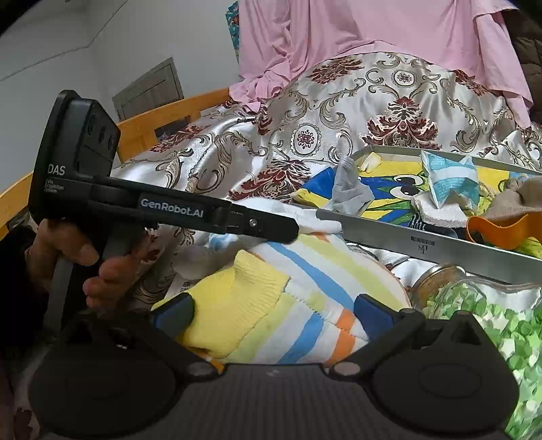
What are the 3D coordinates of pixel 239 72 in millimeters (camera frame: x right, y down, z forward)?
(-161, -773, 1003)

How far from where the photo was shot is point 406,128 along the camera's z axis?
16.75 inches

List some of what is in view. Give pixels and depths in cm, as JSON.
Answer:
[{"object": "wooden bed rail", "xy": [152, 128], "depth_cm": 58.4}, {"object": "tray", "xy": [423, 242], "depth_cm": 20.2}]

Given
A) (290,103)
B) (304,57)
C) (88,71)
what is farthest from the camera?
(88,71)

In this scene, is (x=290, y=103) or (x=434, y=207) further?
(x=290, y=103)

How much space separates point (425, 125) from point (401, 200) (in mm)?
241

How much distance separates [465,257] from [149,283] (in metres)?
0.318

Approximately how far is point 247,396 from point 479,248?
20.8cm

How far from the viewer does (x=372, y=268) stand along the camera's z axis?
162 millimetres

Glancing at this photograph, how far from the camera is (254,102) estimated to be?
2.261 feet

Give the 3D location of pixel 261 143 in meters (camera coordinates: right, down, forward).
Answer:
(-0.028, -0.211, 0.551)

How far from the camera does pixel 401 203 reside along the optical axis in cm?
31.0

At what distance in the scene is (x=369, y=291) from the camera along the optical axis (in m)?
0.144

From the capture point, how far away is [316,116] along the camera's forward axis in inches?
19.71

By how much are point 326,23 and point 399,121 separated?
699 millimetres

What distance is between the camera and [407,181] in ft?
1.166

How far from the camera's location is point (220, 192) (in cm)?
40.0

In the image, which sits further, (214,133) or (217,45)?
(217,45)
